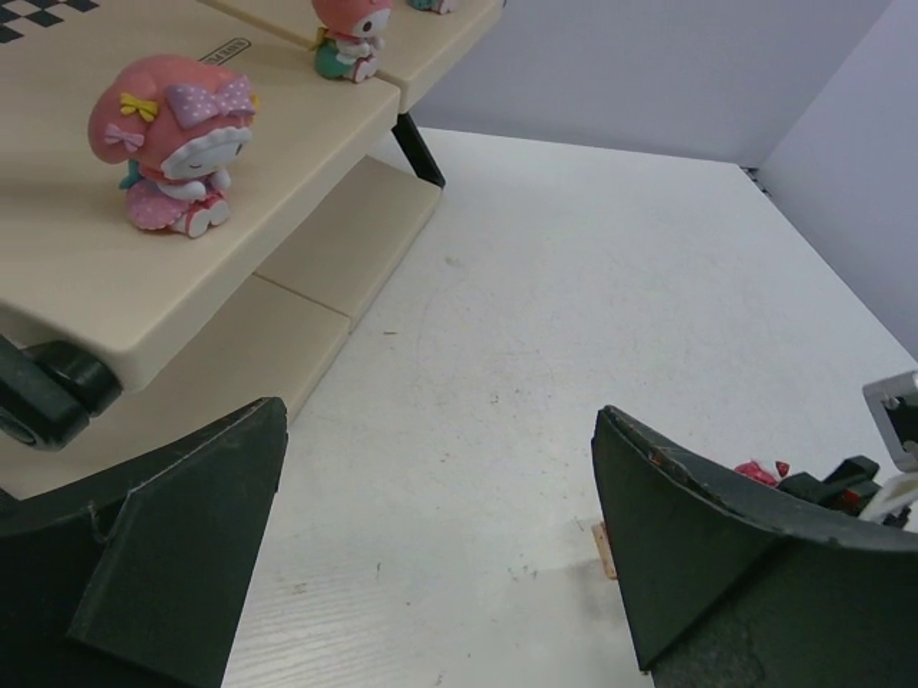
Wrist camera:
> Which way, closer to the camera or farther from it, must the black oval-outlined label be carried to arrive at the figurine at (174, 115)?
closer
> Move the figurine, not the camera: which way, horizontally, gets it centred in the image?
right
